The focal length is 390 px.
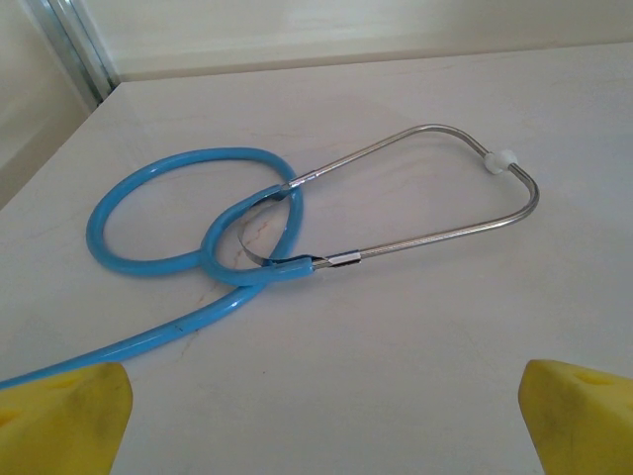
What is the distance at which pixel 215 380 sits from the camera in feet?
0.566

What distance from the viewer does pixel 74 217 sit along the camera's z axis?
0.883 ft

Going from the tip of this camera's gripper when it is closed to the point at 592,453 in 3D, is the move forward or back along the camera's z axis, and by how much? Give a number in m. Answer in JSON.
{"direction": "back", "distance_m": 0.023}

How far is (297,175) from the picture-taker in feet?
0.886

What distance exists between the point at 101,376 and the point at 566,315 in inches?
7.21

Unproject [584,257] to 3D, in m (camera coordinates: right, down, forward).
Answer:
(0.135, 0.011, 0.194)

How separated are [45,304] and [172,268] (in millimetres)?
75

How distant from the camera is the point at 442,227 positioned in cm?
21.9

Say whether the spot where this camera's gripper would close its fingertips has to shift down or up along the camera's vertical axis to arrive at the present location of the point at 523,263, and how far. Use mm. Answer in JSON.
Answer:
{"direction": "up", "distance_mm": 21}

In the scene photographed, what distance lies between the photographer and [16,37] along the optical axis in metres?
0.349

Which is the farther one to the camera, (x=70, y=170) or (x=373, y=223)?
(x=70, y=170)

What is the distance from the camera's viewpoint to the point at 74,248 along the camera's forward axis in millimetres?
246

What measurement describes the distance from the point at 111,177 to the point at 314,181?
0.530 feet

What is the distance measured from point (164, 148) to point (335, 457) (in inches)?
10.52

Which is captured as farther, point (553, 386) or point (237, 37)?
point (237, 37)

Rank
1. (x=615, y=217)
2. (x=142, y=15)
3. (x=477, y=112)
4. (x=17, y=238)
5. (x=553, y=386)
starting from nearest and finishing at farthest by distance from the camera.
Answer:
(x=553, y=386)
(x=615, y=217)
(x=17, y=238)
(x=477, y=112)
(x=142, y=15)

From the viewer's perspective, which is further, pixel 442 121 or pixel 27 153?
pixel 27 153

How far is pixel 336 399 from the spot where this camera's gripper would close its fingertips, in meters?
0.075

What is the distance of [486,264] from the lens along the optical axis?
0.198 metres

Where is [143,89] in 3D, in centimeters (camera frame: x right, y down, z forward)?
(-18.3, -15.6, 40.8)

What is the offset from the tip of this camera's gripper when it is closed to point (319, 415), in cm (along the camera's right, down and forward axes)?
(0.0, 3.8, 6.4)

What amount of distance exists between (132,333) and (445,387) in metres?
0.151

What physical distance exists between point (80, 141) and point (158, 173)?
0.115 meters

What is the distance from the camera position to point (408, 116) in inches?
12.05

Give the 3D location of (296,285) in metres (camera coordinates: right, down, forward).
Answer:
(-0.011, 0.025, 0.204)

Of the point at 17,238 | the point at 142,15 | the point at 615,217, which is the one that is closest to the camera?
the point at 615,217

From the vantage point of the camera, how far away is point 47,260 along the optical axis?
241mm
